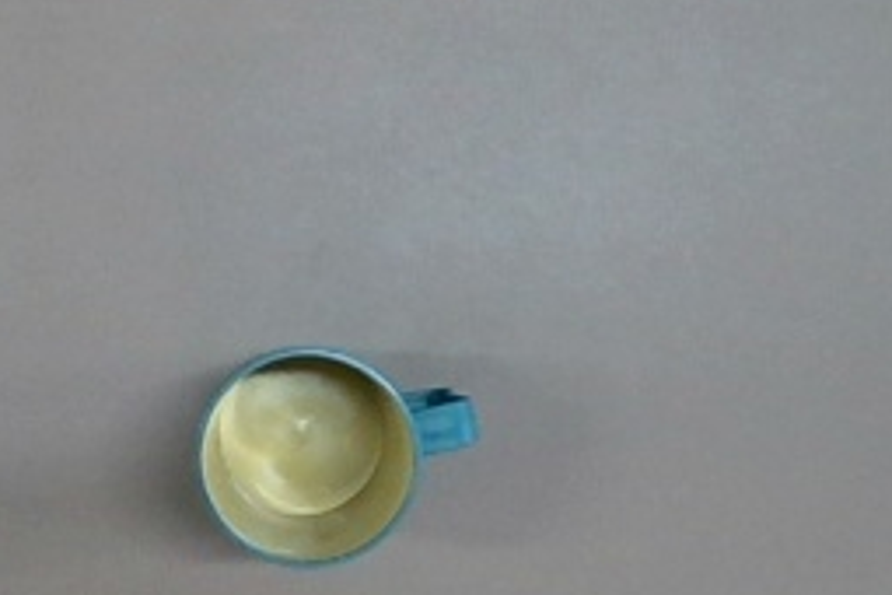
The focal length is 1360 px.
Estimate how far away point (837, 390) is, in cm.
59.6
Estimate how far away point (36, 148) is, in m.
0.58
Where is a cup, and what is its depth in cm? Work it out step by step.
Pixel: (309, 446)
Edge pixels: (231, 536), (384, 377)
Apparent span = √((384 − 231)² + (536 − 377)²) = 221 px
Physical span ≈ 9.2 cm
Depth = focal length × physical span ÷ apparent span = 1360 × 9.2 ÷ 221 = 56.6 cm
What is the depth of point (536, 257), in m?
0.59
